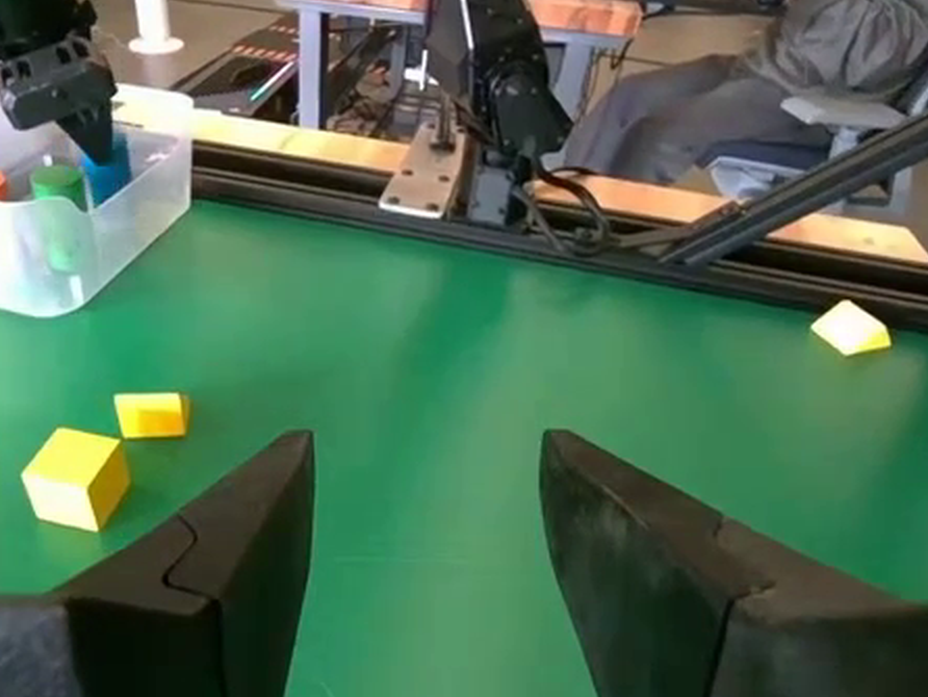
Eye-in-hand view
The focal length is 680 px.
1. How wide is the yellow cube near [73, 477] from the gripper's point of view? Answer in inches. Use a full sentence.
The span of the yellow cube near [73, 477] from edge to edge is 1.6 inches.
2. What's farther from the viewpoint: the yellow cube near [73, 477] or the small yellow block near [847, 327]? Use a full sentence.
When the yellow cube near [73, 477] and the small yellow block near [847, 327] are compared by camera distance, the farther is the small yellow block.
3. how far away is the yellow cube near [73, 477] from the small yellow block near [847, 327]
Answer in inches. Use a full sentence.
Taking depth into account, the small yellow block near [847, 327] and the yellow cube near [73, 477] are 18.2 inches apart.
